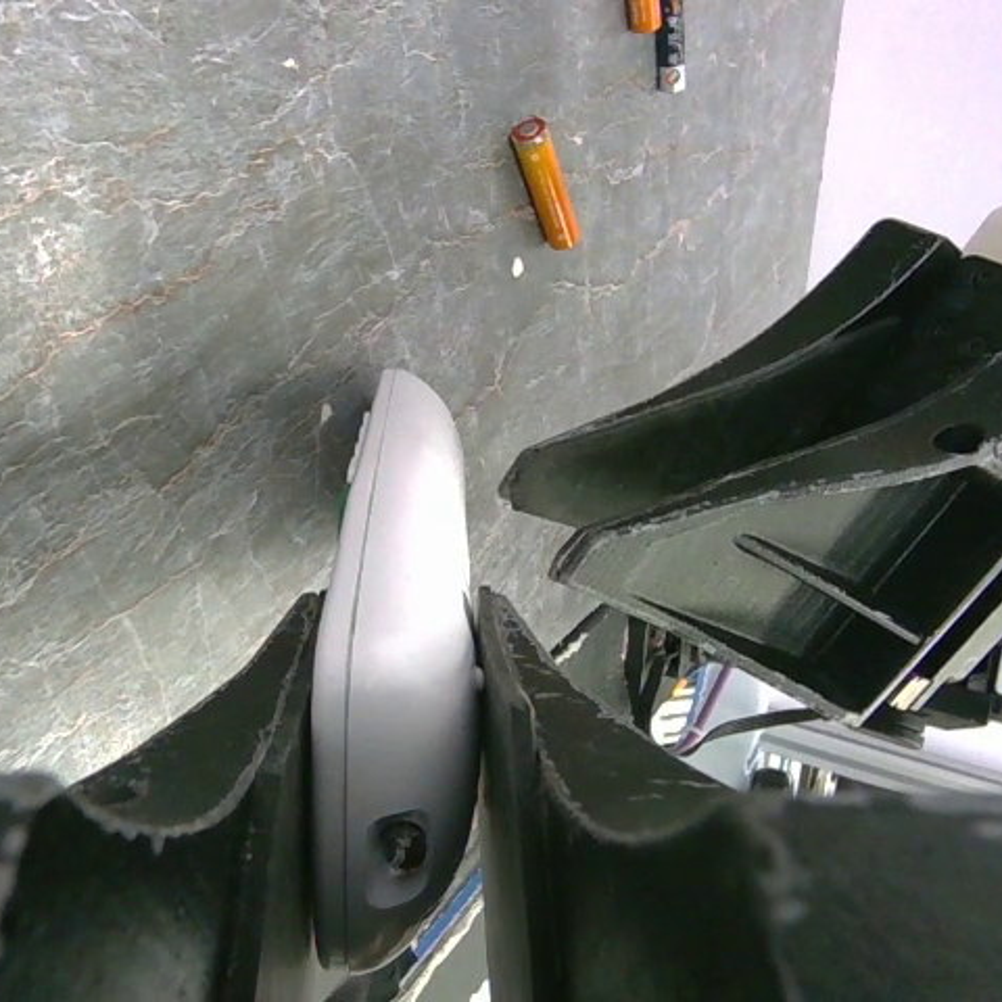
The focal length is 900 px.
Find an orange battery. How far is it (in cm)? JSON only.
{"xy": [541, 172], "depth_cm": 26.2}
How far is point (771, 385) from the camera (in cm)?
20.8
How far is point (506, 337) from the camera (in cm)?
27.7
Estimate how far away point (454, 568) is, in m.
0.131
